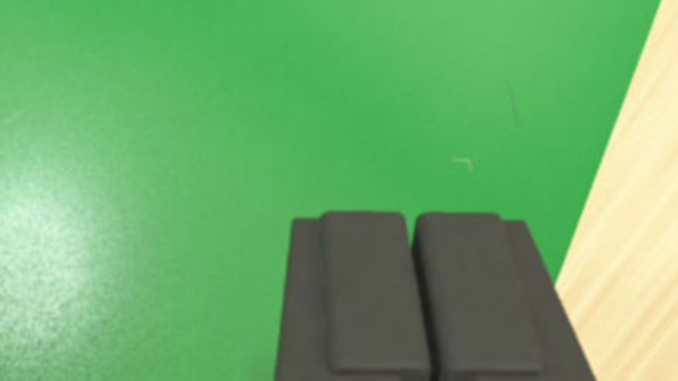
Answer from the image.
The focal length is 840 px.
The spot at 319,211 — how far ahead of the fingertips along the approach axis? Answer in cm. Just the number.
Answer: 4.7
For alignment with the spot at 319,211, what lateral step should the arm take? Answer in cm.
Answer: left 0.6
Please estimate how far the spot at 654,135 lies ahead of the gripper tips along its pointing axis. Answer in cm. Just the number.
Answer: 6.4
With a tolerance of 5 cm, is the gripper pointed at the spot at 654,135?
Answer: No
